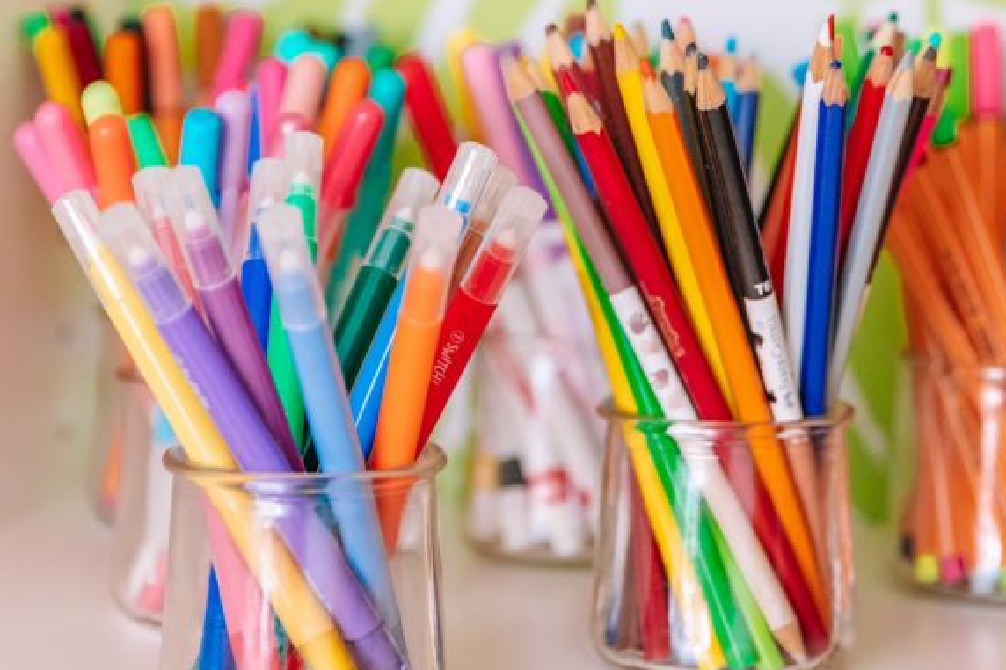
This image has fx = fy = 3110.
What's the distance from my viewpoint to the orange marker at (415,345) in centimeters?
74.7cm
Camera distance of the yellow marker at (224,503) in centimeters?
75.4cm
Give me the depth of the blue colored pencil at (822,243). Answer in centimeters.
80.9cm
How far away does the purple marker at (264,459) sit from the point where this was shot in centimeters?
75.4cm
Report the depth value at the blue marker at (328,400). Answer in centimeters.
74.4cm
